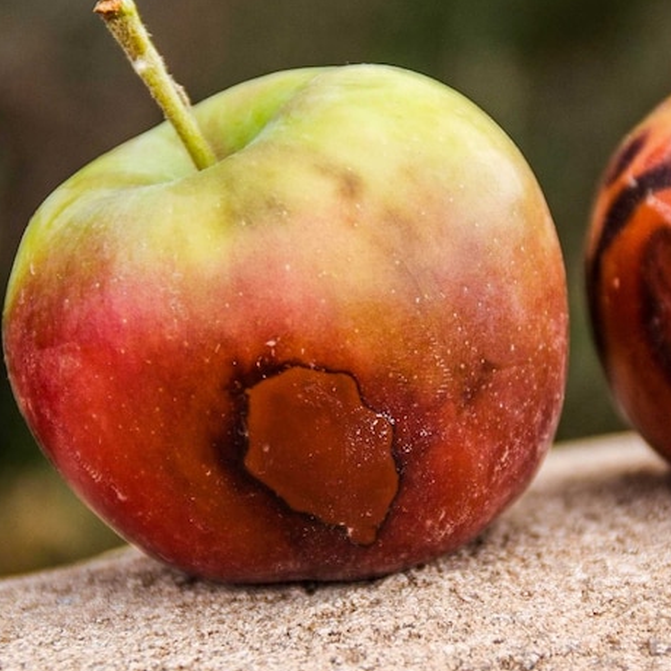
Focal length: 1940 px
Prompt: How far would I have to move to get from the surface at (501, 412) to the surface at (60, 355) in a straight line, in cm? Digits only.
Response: 5.6

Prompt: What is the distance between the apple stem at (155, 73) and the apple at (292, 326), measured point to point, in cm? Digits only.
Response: 4.3

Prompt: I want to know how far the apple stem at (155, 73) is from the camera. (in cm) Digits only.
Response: 25.2

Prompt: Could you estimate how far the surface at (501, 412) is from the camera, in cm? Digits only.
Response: 24.8

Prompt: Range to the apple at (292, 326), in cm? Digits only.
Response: 23.2

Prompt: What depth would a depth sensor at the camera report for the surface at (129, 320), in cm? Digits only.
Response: 23.4

